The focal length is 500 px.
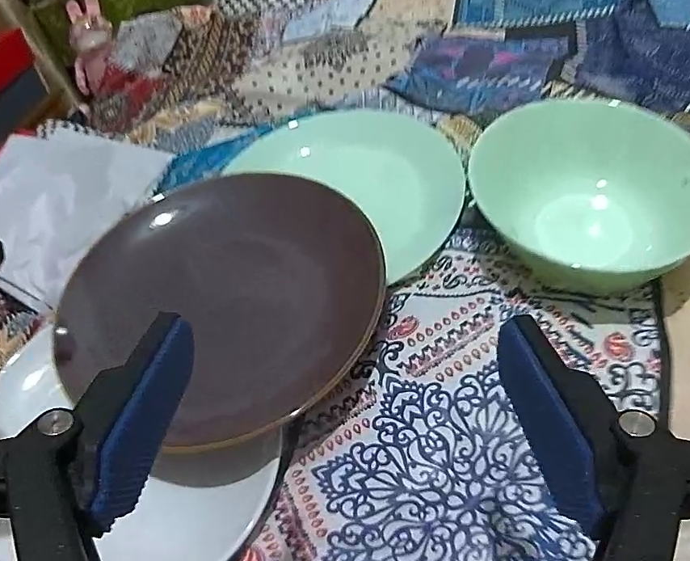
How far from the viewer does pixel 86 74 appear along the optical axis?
0.908 metres

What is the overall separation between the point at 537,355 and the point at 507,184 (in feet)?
0.649

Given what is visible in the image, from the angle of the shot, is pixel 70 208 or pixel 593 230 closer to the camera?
pixel 593 230

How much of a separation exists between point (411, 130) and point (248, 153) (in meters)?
0.129

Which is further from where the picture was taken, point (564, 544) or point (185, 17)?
point (185, 17)

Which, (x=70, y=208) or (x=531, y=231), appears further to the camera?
(x=70, y=208)

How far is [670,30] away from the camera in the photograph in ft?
1.391

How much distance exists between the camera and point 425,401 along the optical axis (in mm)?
227

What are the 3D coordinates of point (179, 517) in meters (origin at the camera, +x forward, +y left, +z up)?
(0.218, 0.079, -0.120)

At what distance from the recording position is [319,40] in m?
0.594

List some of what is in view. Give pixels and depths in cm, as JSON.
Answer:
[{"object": "pale green plate", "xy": [373, 179], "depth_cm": 35.4}, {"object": "patchwork quilt", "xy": [437, 470], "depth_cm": 20.6}, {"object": "pale green bowl", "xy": [595, 192], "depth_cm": 28.3}, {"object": "dark purple plate", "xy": [227, 300], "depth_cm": 28.7}, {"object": "white plate", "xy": [170, 519], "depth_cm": 21.8}]

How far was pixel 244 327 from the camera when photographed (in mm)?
272

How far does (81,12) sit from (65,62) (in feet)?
2.363

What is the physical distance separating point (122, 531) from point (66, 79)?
167.0 cm

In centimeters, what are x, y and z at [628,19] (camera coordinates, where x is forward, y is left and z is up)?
(46.7, -34.5, 29.6)

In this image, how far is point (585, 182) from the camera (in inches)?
11.24

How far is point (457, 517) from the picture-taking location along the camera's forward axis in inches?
7.60

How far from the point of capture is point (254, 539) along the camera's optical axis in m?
0.206
